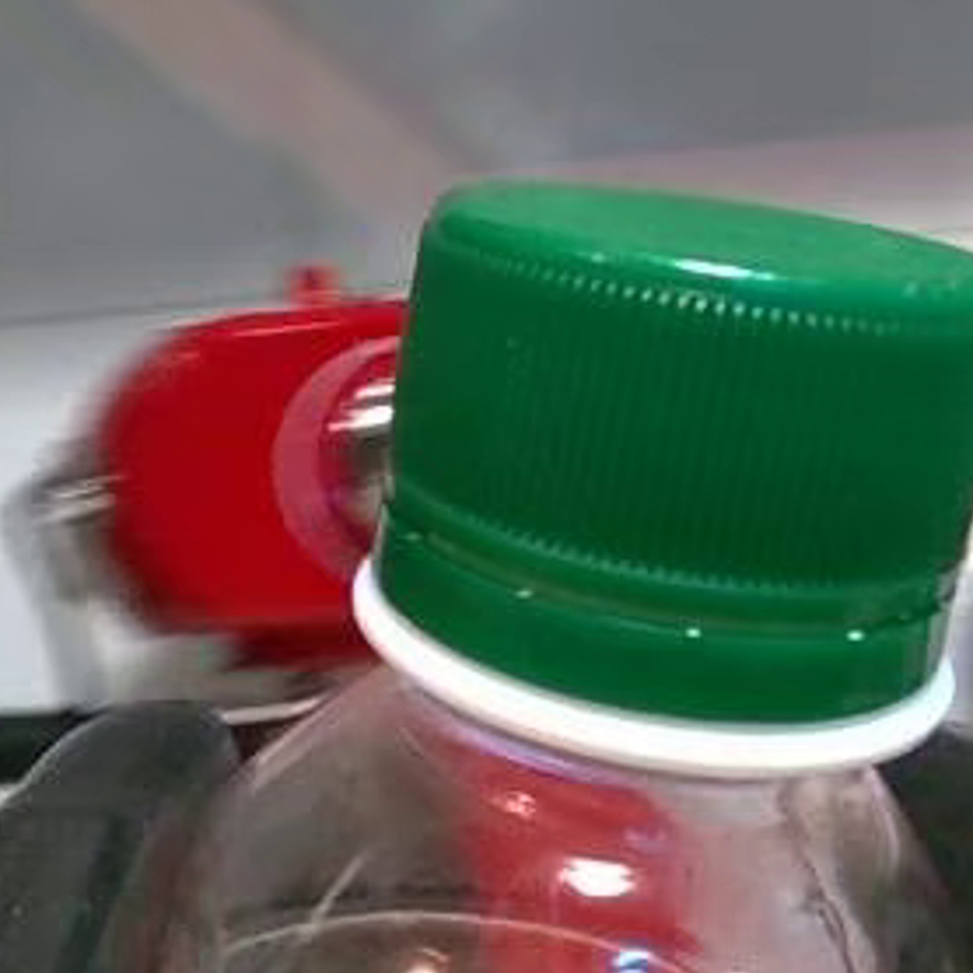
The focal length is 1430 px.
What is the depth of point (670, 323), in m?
0.060
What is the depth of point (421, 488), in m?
0.069
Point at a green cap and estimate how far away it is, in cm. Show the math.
Location: (698, 425)
Opposite edges: (396, 409), (969, 504)
Apparent span = sqrt((969 - 396)**2 + (504 - 409)**2) = 581 px
True span ~ 2.7 cm
Depth = focal length * true span / apparent span = 1430 * 2.7 / 581 = 6.6 cm
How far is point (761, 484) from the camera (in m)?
0.062
